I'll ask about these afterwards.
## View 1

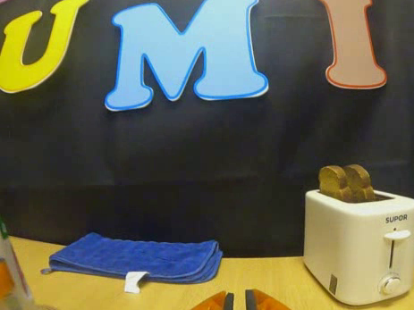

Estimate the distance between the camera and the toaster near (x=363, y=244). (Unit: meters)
~0.294 meters
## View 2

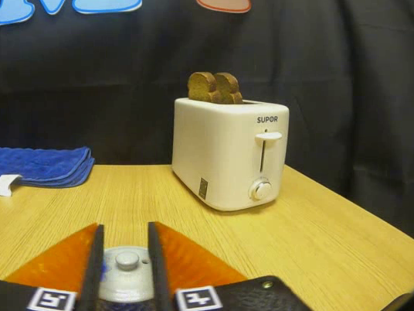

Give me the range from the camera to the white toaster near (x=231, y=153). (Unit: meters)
~0.314 meters
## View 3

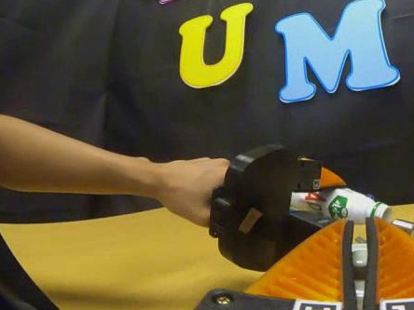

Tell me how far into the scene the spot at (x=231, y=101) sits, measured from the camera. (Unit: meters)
~0.929 meters
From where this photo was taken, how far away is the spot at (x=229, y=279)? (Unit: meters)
~0.448 meters
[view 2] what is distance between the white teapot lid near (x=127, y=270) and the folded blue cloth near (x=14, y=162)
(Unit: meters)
~0.438 meters
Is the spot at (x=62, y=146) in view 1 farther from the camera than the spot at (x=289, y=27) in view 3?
No
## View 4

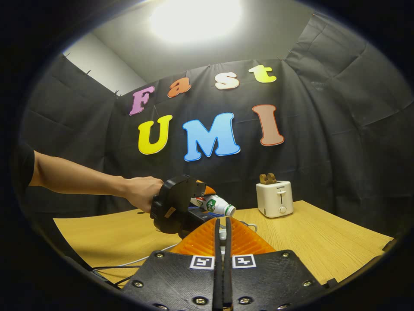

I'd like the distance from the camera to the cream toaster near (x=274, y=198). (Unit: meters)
~0.470 meters
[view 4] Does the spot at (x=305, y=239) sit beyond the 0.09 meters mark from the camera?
Yes
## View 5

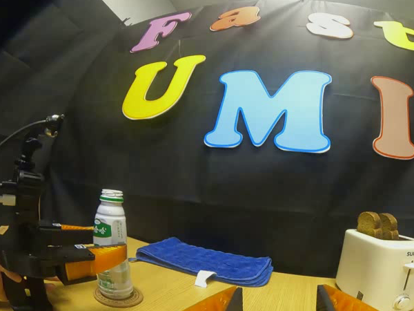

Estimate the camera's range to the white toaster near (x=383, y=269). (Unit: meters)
~0.209 meters
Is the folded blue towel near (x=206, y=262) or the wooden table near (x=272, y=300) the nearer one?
The wooden table
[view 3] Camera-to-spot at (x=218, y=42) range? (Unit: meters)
~0.952 meters
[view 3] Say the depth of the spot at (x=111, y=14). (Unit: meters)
~1.211 meters
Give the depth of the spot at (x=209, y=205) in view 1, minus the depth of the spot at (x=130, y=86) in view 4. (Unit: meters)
-1.098 meters
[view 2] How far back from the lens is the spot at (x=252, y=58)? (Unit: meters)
~0.552 meters
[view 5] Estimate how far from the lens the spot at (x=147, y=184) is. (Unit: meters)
~0.696 meters
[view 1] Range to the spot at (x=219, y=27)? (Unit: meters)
~0.575 meters
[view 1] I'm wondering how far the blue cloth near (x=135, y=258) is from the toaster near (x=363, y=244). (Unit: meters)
~0.416 meters
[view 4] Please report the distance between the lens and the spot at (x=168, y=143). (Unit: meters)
~0.910 meters
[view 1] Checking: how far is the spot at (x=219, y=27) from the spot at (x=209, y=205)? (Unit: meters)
~0.444 meters
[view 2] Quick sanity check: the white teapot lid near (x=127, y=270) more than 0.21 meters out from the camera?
No
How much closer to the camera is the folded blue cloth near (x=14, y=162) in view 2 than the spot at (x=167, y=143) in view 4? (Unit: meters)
0.539 meters
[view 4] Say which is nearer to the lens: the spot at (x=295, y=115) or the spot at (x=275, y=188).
The spot at (x=275, y=188)
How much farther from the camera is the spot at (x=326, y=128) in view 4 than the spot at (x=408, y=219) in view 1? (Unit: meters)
0.306 meters
